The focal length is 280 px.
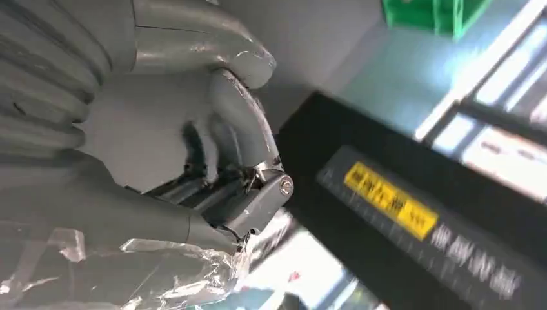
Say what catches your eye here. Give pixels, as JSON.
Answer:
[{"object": "parcel", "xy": [129, 270]}, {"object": "post", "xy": [413, 219]}]

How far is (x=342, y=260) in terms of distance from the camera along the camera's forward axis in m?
0.267

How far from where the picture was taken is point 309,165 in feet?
1.124

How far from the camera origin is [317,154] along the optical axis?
1.146 ft
